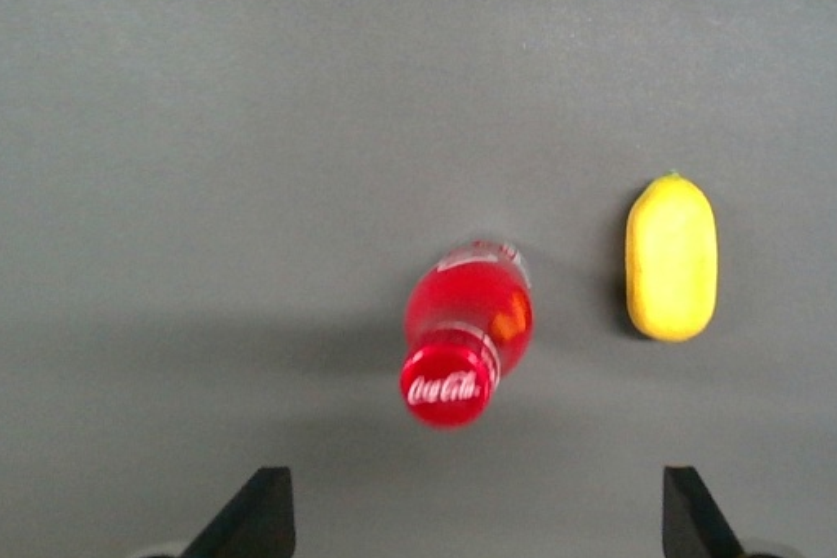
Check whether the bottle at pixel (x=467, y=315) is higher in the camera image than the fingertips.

yes

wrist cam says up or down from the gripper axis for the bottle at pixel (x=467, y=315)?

up

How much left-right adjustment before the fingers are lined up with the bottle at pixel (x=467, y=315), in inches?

0.2 inches left

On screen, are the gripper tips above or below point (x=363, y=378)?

below

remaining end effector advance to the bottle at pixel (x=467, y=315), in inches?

approx. 2.2 inches

